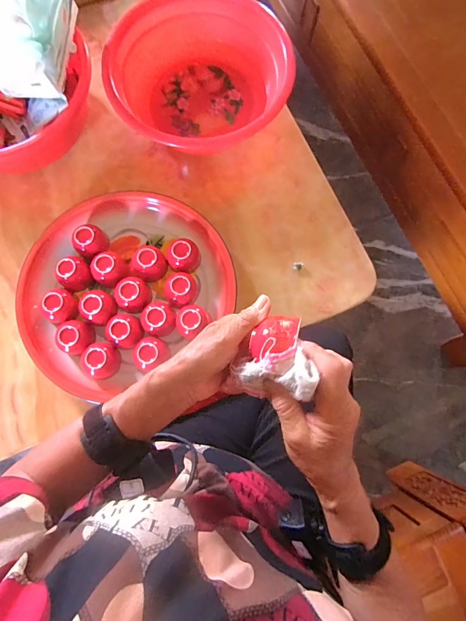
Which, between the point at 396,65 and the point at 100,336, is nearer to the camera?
the point at 100,336

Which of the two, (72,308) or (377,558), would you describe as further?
(72,308)

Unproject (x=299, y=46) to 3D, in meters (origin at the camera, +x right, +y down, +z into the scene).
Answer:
(0.239, -0.947, 1.227)

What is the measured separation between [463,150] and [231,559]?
39.23 inches

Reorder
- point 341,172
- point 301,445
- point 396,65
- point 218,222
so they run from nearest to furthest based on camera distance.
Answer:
1. point 301,445
2. point 218,222
3. point 396,65
4. point 341,172

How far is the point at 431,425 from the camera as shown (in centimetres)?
111.1

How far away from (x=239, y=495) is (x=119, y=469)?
0.478 feet

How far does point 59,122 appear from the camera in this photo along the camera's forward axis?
52.8 cm

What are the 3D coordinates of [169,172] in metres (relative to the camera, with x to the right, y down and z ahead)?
(-0.117, -0.254, 0.623)

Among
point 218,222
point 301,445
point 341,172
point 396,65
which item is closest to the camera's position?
point 301,445

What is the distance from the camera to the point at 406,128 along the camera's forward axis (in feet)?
3.015

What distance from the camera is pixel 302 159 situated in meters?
0.632

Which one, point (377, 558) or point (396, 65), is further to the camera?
point (396, 65)

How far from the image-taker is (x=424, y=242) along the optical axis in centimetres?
105.5

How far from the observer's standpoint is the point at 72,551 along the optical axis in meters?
0.230

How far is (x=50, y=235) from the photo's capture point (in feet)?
1.812

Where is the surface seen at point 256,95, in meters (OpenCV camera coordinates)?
(0.044, -0.399, 0.633)

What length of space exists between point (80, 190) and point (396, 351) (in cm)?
105.1

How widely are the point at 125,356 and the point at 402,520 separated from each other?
738 millimetres

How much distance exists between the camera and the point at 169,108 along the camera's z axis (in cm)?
63.1

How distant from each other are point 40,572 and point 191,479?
0.199 meters

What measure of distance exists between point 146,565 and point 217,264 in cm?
42.0

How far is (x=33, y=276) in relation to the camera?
21.25 inches
